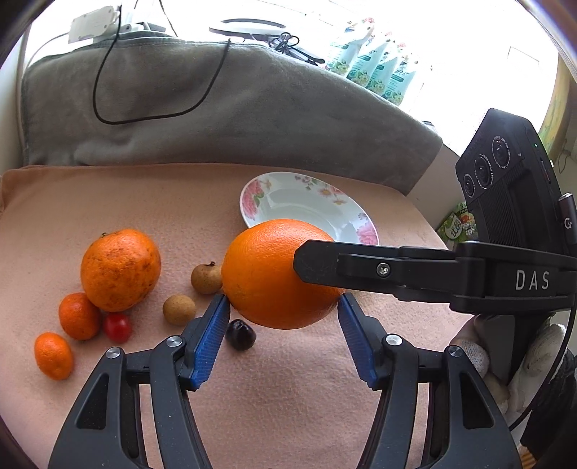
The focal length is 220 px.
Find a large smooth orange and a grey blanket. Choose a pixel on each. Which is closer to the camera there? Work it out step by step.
Large smooth orange: pixel (261, 284), depth ≈ 10.1 cm
Grey blanket: pixel (271, 109), depth ≈ 25.7 cm
Compare the depths: 10.1 < 25.7
Closer: large smooth orange
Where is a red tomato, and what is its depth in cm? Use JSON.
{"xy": [117, 326], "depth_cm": 12.2}
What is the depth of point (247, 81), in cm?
22.6
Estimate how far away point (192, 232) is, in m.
0.224
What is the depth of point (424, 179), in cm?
48.6
